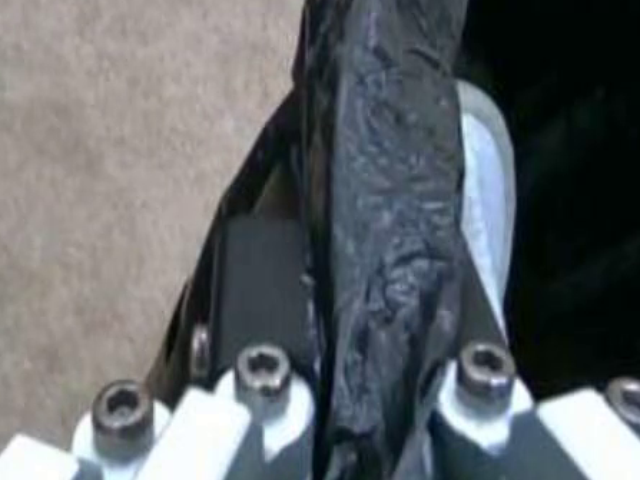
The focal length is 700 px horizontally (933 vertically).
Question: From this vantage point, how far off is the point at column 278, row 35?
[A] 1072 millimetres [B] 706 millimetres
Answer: [B] 706 millimetres

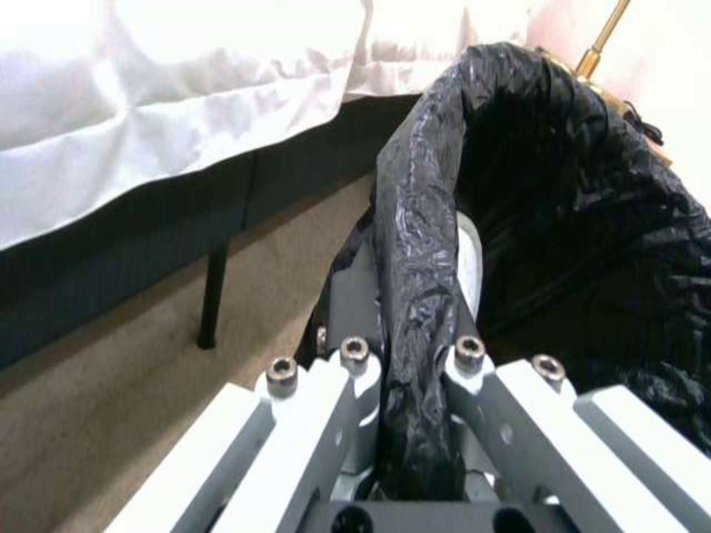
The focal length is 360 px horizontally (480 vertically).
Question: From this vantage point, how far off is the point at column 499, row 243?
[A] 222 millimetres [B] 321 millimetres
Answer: [A] 222 millimetres

